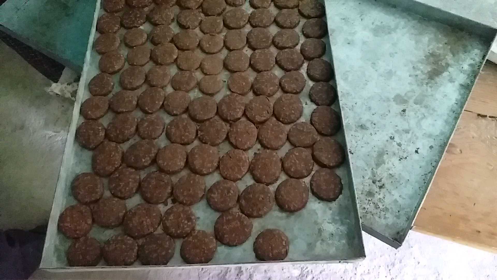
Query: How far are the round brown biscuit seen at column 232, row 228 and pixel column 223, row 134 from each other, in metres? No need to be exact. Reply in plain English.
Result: Measured point to point, the round brown biscuit seen at column 232, row 228 and pixel column 223, row 134 are 0.16 m apart.
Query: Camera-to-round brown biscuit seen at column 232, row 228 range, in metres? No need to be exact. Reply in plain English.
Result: The camera is separated from the round brown biscuit seen at column 232, row 228 by 0.78 m.
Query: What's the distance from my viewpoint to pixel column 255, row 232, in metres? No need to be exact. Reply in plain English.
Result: Pixel column 255, row 232 is at a depth of 0.79 m.
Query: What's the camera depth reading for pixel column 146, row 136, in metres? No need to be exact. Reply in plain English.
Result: The scene depth at pixel column 146, row 136 is 0.86 m.
